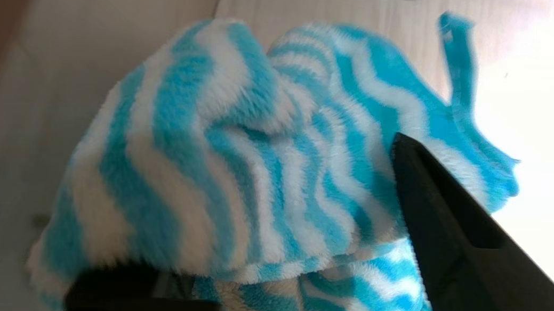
Q1. what's the real distance the surface at (355,12) to the surface at (497,40)
A1. 4.3 in

Q2. Work out how far the surface at (355,12) is from the camera's viewpoint.
A2. 10.7 in

Q3. So is the surface at (544,65) further from the camera than 24 in, would you say?
A3. no

Q4. please estimate depth for the surface at (98,81)
A4. 5.7 in

Q5. Of the surface at (497,40) and the surface at (82,115), which lies nearer to the camera?
A5. the surface at (82,115)

Q6. If I'm looking through this camera, how far away is the surface at (536,140)?
A6. 9.7 in

Q7. How far is the surface at (79,44) from where the picture was taken?
A7. 5.1 in

